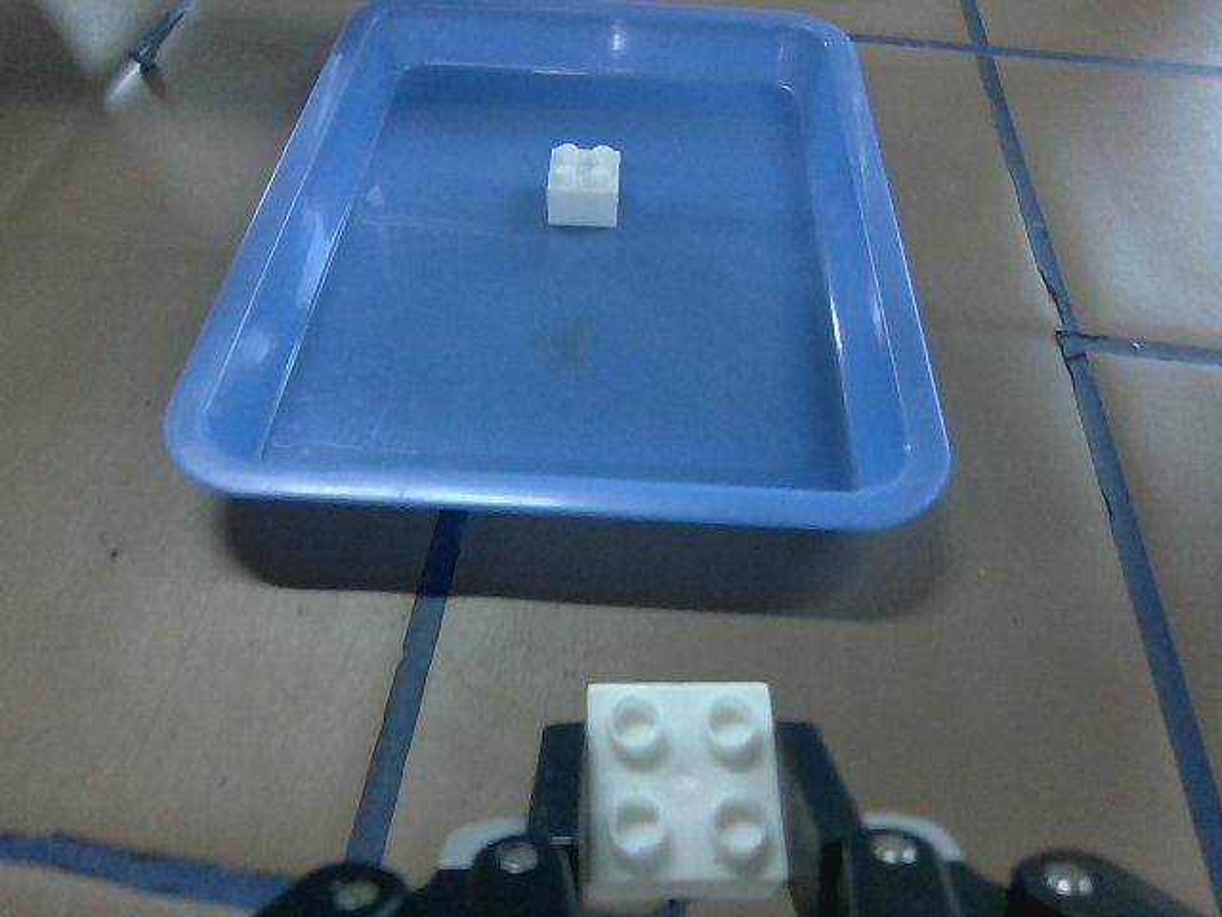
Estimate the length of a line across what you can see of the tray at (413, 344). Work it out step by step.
Physical size ≈ 26.2 cm
Edge pixels: (246, 239), (907, 276)
Size in the image = √((907 - 246)² + (276 - 239)²) = 662 px
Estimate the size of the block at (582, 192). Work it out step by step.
Physical size ≈ 3.6 cm
Edge pixels: (581, 226), (584, 150)
Size in the image = √((584 - 581)² + (226 - 150)²) = 76 px
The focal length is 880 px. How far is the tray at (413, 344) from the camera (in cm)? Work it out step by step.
Distance = focal length · physical size / size in the image = 880 · 26.2 / 662 = 34.8 cm
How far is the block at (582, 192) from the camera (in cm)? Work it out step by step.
Distance = focal length · physical size / size in the image = 880 · 3.6 / 76 = 41.7 cm
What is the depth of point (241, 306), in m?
0.33
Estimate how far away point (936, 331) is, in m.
0.37
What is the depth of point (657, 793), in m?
0.14
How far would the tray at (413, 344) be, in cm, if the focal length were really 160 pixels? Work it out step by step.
Distance = focal length · physical size / size in the image = 160 · 26.2 / 662 = 6.3 cm
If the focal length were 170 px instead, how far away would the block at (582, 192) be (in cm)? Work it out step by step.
Distance = focal length · physical size / size in the image = 170 · 3.6 / 76 = 8.1 cm
